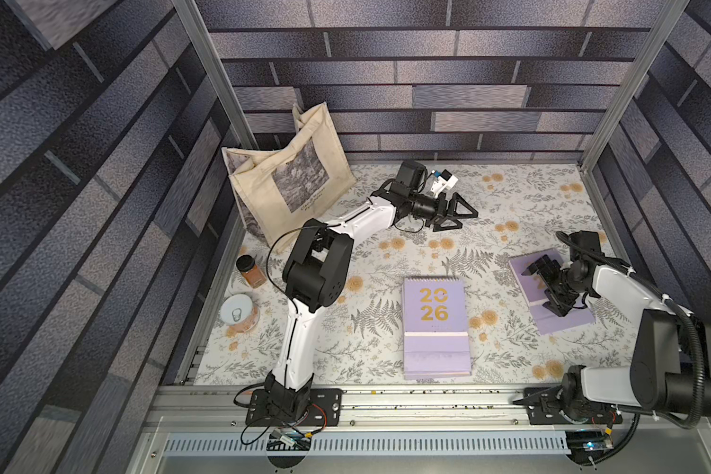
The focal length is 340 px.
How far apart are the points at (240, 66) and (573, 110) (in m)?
1.028
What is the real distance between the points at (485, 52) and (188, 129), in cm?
82.3
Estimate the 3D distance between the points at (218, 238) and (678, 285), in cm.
125.7
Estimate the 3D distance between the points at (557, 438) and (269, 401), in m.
0.606
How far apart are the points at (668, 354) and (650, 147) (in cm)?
69.8
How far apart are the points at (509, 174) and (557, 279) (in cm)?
49.5
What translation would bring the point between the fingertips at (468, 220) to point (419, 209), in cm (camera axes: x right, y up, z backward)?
-12.7, 3.1, 4.4
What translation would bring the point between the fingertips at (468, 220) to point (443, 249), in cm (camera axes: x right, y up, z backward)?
-5.0, -9.6, -13.6
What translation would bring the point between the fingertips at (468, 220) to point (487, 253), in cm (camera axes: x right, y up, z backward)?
7.9, -10.6, -13.4
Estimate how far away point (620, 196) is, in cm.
109.3
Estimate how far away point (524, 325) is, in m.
0.873
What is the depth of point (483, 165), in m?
1.240
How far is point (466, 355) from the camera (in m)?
0.786
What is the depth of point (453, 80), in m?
1.035
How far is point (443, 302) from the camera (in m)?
0.850
